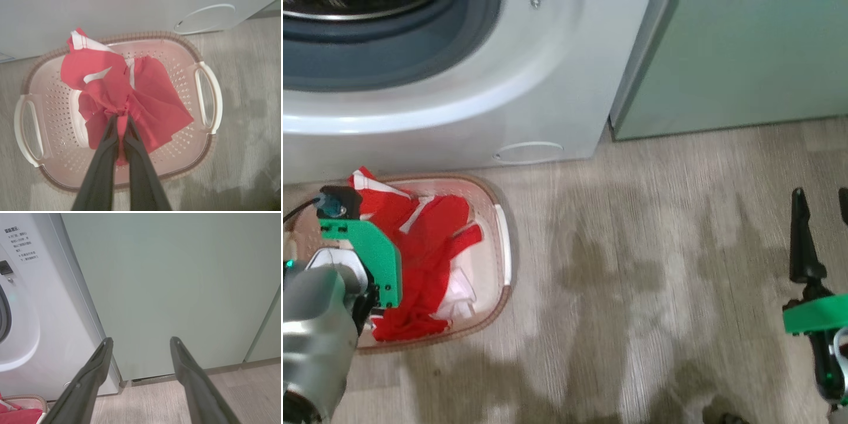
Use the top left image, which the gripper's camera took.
How much distance separates the camera from the basket at (143, 35)? Report lengths in millimeters. Number only.
243
Distance of point (118, 44) from the lens? Report lengths in millimeters. Number only.
255
Where along the depth axis is point (237, 131), counting from the camera? Report lengths in millimeters. Number only.
417
Find which of point (161, 168) and point (226, 113) lies farther from the camera.
point (226, 113)
From this vantage point, how far off is point (15, 181)? Report lengths in millimeters. Number only.
373
Give me the range from the camera to point (209, 164). Report lengths in millimeters. Number only.
408
how far away is point (229, 176) from the camera in this shot
Report lengths in millimeters. Number only.
412
